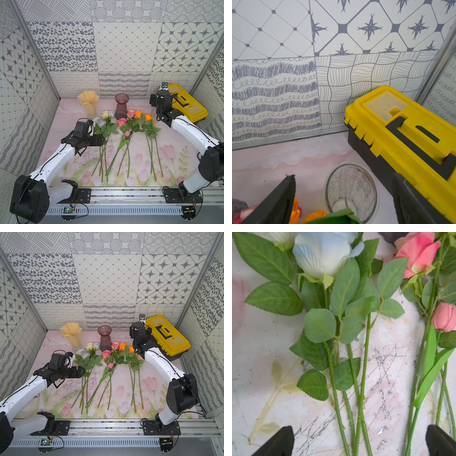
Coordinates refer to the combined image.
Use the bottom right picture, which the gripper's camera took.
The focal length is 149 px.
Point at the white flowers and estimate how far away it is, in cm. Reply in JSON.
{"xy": [325, 251], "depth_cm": 13.7}
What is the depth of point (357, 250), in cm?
15.5
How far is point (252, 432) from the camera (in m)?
0.163
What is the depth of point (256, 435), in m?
0.164
